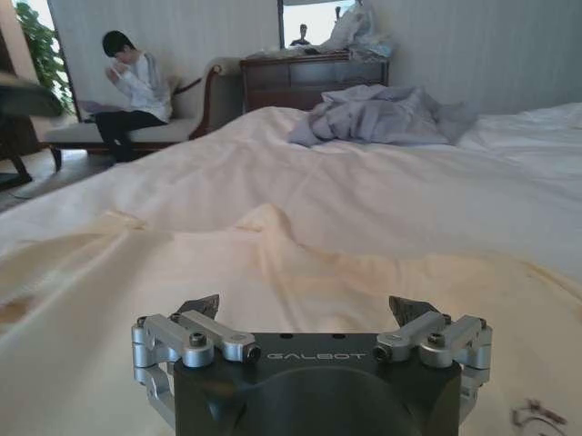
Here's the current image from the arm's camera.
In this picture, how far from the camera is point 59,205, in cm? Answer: I'd say 51.4 centimetres.
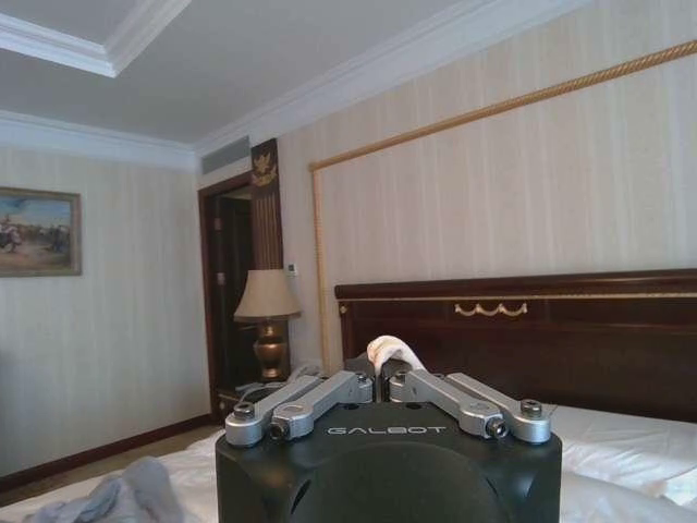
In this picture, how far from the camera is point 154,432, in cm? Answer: I'd say 340.8 centimetres.
